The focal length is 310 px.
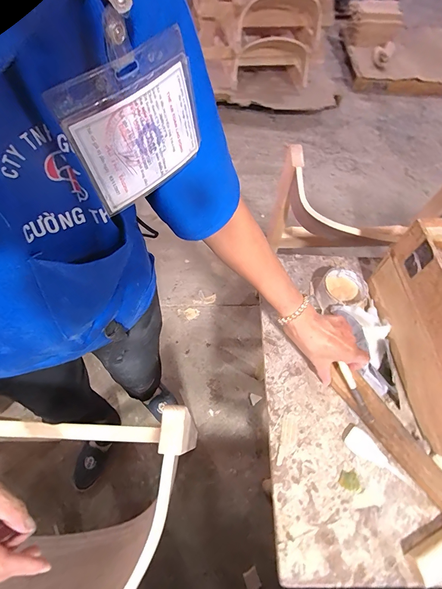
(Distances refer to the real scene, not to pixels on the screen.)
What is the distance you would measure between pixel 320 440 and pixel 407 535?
151 millimetres

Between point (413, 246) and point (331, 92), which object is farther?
point (331, 92)

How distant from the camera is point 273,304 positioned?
0.434 meters

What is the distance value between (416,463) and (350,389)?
0.125 meters

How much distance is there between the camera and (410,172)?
183.4cm

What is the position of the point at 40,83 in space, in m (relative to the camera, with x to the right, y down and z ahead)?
(-0.088, -0.103, 0.149)

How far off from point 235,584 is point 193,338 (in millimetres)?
755

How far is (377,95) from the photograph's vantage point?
2.108 m

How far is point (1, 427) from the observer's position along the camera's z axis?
66.0cm

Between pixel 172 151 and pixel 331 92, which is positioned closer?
pixel 172 151

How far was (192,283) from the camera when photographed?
54.67 inches

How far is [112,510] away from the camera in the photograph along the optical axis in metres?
0.935

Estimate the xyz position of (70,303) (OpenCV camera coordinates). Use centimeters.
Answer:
(-11.3, 0.7, 22.8)

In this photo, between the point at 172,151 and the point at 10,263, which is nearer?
the point at 10,263

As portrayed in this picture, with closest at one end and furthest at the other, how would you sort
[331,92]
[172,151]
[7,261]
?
[7,261], [172,151], [331,92]

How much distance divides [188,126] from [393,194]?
187.5 cm

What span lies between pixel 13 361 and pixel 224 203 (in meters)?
0.249

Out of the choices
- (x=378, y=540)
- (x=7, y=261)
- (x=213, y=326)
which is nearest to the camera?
(x=7, y=261)

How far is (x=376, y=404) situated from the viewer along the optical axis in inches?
18.53

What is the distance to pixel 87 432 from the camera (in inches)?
26.68

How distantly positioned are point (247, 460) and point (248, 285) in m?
0.674

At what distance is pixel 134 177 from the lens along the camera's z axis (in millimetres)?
215

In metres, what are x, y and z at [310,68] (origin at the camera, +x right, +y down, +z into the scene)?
(0.553, -1.390, 1.877)
